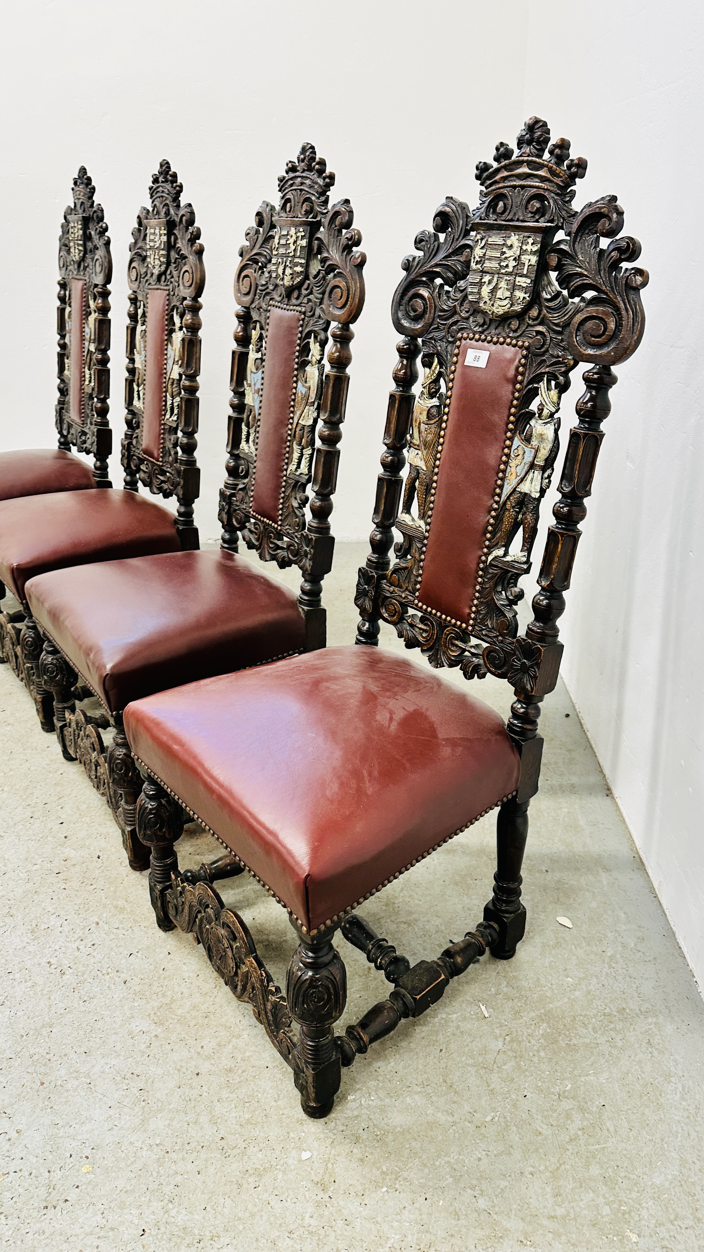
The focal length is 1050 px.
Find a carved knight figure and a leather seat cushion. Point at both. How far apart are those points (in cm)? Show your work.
Carved knight figure: at (527, 478), depth ≈ 143.9 cm
Leather seat cushion: at (327, 766), depth ≈ 131.9 cm
Gap in the image plane ≈ 46.6 cm
Depth gap = 143.9 − 131.9 = 12.0 cm
Total distance = √(gap in the image plane² + depth gap²) = √(46.6² + 12.0²) = 48.1 cm
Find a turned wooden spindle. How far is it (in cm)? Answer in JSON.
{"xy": [387, 490], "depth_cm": 165.4}
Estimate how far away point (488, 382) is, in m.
1.464
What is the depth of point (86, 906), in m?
1.733
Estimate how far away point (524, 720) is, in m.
1.503
